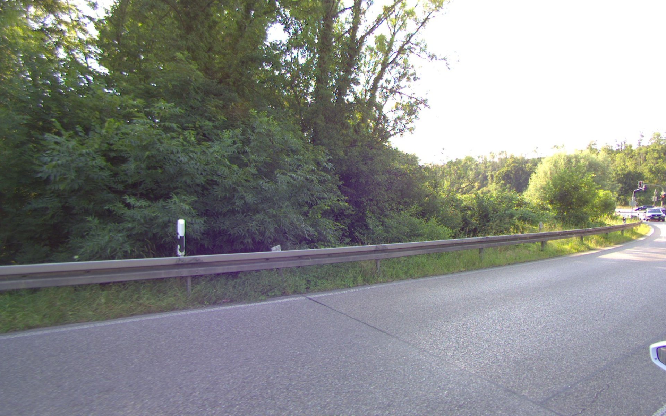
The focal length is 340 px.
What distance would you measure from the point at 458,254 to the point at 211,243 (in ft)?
21.2

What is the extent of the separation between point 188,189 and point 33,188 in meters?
2.65

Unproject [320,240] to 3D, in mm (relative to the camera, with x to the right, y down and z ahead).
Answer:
(-412, 775, 9257)

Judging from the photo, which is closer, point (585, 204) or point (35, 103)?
point (35, 103)

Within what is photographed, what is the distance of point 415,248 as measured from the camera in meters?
8.28

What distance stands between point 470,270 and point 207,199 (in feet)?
21.2

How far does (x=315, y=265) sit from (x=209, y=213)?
2.89 meters

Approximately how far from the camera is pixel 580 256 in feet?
35.7

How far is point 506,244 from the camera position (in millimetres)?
11706

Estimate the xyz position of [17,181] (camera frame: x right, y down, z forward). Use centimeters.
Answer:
(-570, -50, 612)

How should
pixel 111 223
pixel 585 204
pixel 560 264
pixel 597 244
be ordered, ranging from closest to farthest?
pixel 111 223 < pixel 560 264 < pixel 597 244 < pixel 585 204

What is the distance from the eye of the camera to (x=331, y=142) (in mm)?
16305

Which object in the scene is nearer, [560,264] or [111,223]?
[111,223]

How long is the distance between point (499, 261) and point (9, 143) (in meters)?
11.6

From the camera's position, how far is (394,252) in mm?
7873

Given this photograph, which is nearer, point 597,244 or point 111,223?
point 111,223

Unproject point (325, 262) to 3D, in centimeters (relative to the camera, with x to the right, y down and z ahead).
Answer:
(-23, 115, 781)

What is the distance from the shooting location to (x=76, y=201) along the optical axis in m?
6.06

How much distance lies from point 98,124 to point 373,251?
6.45 meters

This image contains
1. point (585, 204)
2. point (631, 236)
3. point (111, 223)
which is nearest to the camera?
point (111, 223)

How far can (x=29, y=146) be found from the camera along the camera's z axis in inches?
268

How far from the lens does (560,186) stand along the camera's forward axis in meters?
21.1

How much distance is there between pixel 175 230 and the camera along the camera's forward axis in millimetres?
5455
